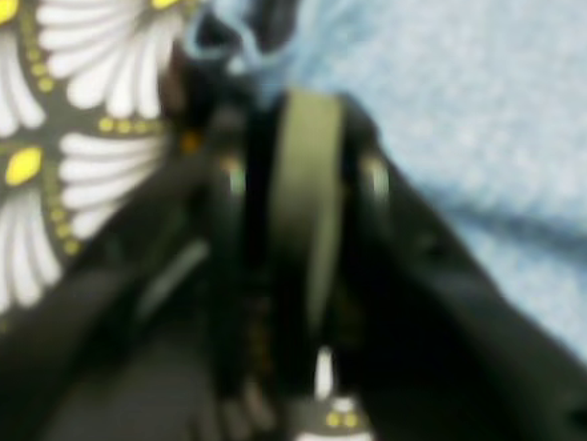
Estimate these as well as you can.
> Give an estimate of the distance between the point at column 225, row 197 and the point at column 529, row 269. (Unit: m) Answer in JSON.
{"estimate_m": 0.062}
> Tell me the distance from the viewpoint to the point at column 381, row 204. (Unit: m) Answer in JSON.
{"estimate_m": 0.094}
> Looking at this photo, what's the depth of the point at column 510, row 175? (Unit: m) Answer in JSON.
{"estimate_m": 0.128}
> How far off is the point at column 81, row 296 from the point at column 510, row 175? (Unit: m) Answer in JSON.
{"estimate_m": 0.081}
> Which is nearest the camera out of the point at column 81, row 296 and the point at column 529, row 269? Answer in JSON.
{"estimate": "point at column 81, row 296"}
